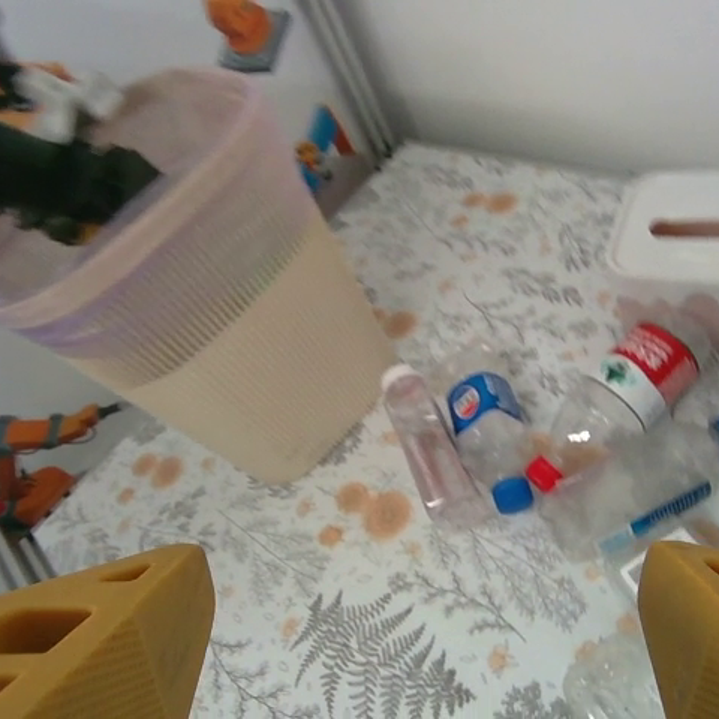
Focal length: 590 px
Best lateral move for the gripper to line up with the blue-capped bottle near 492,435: right.
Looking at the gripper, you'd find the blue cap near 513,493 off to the right in this shot.
